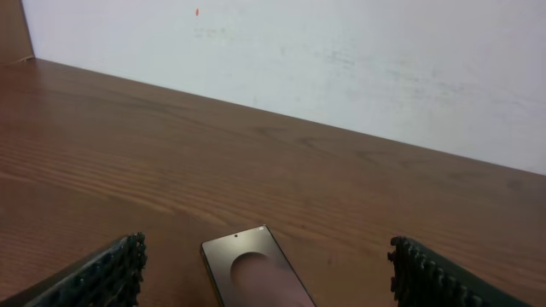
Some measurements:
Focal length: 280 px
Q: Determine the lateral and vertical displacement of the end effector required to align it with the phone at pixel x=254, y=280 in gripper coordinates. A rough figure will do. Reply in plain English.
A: Move the gripper 19 millimeters to the left and 149 millimeters down.
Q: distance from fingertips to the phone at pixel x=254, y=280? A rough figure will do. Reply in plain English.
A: roughly 187 millimeters
